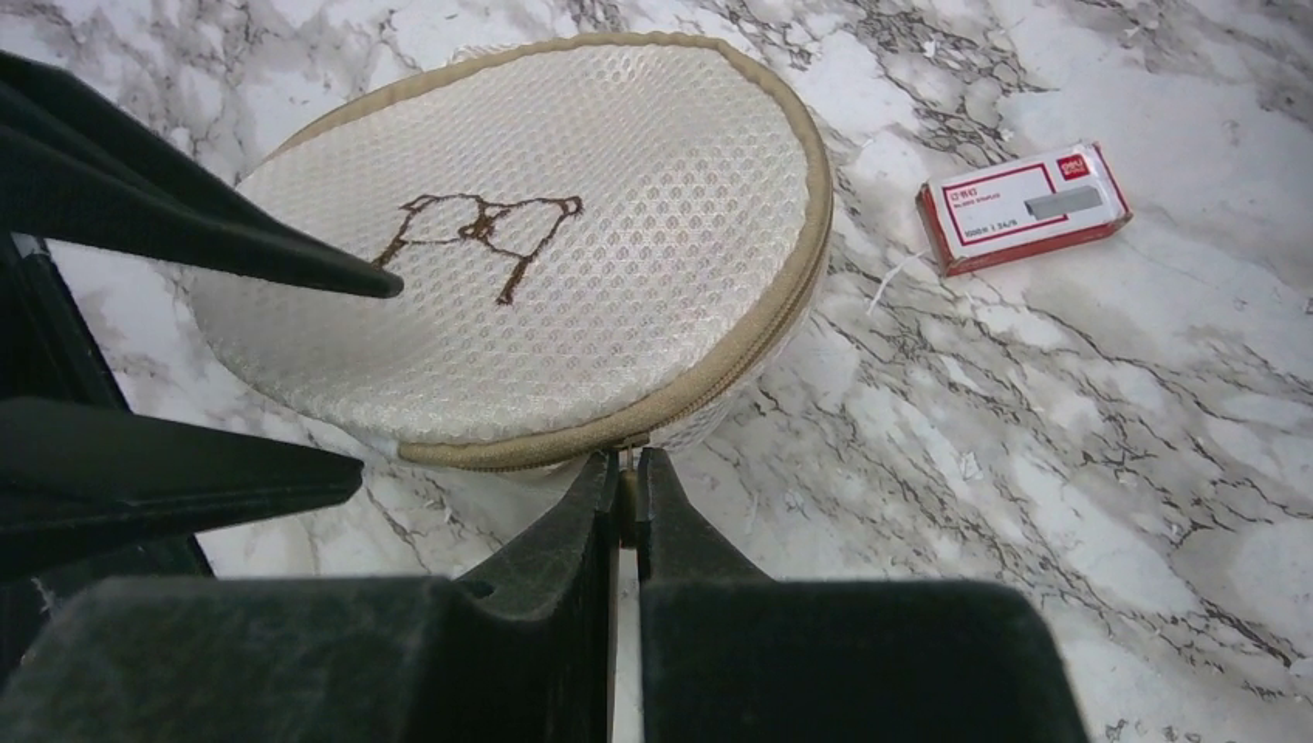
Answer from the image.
* **length (the small red-and-white box):** 7.3 centimeters
* **grip width for the small red-and-white box:** 3.9 centimeters
* **estimated depth of the small red-and-white box:** 26.5 centimeters
